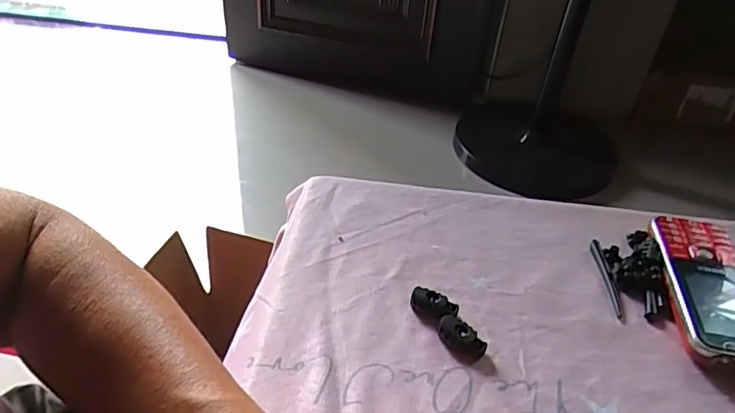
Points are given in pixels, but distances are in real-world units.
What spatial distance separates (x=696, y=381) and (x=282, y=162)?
46.78 inches

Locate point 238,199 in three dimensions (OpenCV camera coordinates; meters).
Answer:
(-0.342, -0.018, 1.453)

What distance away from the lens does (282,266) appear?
347mm

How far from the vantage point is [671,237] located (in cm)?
37.3

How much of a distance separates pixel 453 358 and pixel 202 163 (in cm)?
141.6

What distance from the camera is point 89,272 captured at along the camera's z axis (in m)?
0.253

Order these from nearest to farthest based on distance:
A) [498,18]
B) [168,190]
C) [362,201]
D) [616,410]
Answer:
[616,410] → [362,201] → [168,190] → [498,18]

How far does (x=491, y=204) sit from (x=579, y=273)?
0.081 metres

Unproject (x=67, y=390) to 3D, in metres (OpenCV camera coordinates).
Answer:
(-0.140, 0.086, 0.256)

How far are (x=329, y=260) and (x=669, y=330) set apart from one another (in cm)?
21.1

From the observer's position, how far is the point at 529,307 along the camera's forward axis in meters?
0.337

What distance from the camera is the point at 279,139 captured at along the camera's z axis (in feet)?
4.584

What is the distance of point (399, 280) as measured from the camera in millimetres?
347

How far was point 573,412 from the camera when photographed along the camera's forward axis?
28.5cm

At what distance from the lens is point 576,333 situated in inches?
12.77

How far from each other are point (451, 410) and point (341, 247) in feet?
0.425

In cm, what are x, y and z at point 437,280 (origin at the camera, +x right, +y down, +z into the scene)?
(4.5, 4.7, 35.0)

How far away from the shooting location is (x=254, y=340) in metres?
0.307

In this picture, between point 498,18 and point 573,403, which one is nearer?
point 573,403

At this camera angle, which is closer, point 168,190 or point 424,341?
point 424,341

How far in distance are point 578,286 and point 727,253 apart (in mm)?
105

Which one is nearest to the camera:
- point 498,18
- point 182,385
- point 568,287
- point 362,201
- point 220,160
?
point 182,385

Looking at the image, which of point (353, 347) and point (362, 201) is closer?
point (353, 347)
